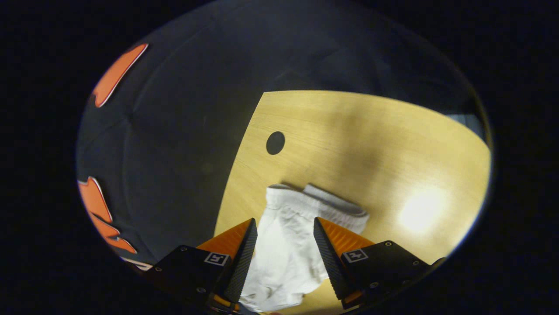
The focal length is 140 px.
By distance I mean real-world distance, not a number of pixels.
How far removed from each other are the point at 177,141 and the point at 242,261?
1.116 ft

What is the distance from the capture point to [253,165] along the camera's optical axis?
0.318 metres

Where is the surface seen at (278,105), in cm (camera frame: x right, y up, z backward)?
(-0.4, 15.0, -31.1)

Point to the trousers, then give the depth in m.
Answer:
[284, 245], 0.200 m

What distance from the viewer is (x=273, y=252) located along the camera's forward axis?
21.4 cm

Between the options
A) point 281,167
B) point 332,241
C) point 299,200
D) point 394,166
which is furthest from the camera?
point 281,167

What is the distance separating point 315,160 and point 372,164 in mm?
91

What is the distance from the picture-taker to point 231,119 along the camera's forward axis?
35.0 centimetres

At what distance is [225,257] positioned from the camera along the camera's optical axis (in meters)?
0.064

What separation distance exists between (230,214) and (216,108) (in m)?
0.323

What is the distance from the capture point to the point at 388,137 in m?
0.150

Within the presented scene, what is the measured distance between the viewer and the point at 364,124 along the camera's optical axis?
0.177 m

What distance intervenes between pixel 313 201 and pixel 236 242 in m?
0.123

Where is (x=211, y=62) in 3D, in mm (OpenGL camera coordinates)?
(-176, 285, -240)

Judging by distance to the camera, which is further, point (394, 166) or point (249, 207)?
point (249, 207)

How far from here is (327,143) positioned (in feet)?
0.696

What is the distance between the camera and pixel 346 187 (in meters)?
0.178

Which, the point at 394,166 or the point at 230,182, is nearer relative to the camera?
the point at 394,166
